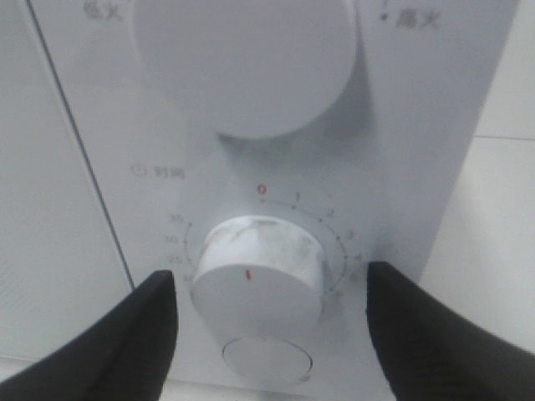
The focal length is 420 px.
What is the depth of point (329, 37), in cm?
6.4
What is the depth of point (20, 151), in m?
0.107
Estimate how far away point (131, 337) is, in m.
0.085
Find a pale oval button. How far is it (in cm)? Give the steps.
Pixel: (267, 359)
Edge pixels: (223, 358), (311, 368)
Apparent span = sqrt((311 - 223)^2 + (368 - 358)^2) = 89 px
Actual span: about 3.4 cm
Distance from the camera = focal length * actual span / apparent span = 420 * 3.4 / 89 = 16.0 cm
